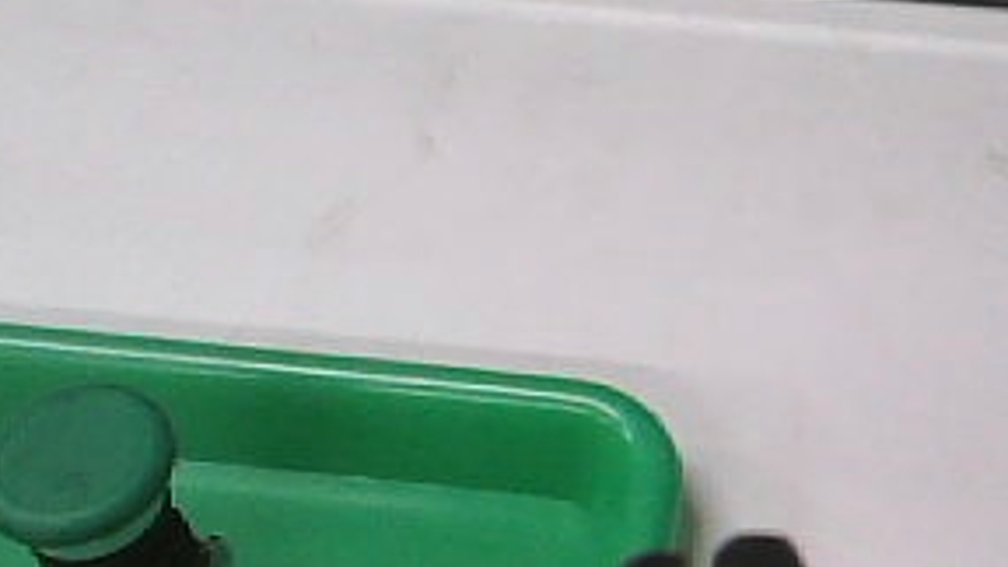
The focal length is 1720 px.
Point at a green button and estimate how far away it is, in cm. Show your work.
Position in the image: (78, 467)
Edges: (77, 390), (77, 558)
Size in pixels = 558 − 390 = 168 px
True size ≈ 3.6 cm
Depth = focal length × true size ÷ size in pixels = 1720 × 3.6 ÷ 168 = 36.9 cm
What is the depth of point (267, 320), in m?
0.476
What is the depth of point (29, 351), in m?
0.436
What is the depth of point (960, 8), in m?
0.571
